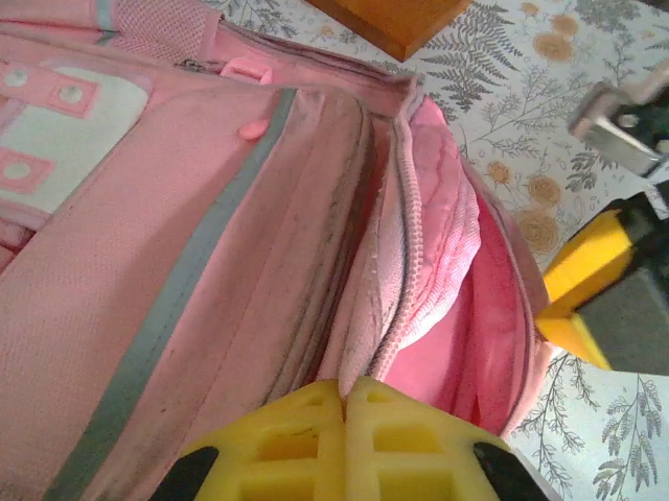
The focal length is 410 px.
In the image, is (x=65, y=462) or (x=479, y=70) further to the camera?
(x=479, y=70)

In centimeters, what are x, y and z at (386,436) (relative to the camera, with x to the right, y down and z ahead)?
(0.9, 3.3, 7.2)

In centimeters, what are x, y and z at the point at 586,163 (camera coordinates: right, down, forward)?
(21.1, -7.5, 34.2)

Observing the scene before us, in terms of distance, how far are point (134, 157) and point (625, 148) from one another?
245 mm

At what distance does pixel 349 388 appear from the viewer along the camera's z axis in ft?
0.272

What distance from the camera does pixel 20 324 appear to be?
176 millimetres

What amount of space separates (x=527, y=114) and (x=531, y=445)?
10.66 inches

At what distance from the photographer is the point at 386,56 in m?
0.373

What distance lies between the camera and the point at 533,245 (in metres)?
0.304

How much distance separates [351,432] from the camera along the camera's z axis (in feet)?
0.223

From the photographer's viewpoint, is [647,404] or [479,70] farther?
[479,70]

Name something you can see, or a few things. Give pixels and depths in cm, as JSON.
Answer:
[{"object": "orange-brown slab", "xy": [392, 16], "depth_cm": 37.4}]

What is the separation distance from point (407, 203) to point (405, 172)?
0.014 metres

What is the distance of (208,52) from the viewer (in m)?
0.286

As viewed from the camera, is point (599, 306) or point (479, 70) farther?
point (479, 70)

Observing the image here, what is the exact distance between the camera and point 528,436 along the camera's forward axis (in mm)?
248

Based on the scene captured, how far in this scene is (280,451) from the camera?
0.242 ft

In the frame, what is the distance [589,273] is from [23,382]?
28.7cm
